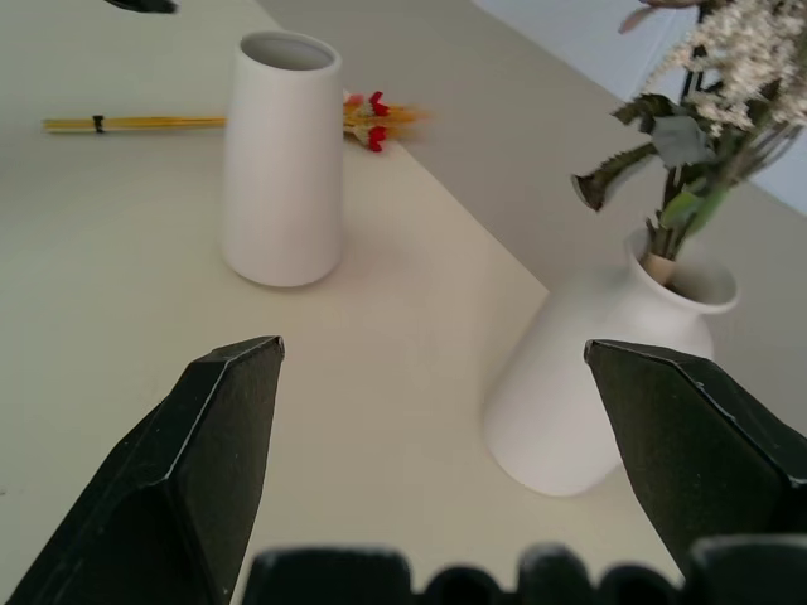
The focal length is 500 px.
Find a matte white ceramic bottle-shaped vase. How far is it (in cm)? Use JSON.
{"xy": [284, 120], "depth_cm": 25.3}
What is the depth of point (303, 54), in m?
0.278
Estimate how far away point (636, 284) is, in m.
0.201
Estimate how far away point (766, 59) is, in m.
0.140
